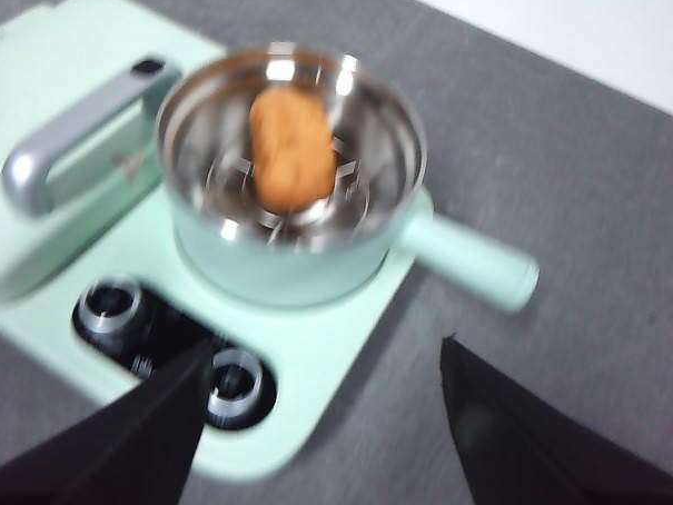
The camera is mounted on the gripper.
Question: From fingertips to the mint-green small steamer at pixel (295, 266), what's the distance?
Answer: 0.149 metres

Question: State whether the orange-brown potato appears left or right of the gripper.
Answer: left

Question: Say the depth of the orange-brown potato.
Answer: 0.288 metres

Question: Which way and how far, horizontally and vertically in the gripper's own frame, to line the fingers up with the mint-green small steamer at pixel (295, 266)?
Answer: left by 0.017 metres, down by 0.041 metres

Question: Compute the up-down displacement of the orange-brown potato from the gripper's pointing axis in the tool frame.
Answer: up by 0.014 metres

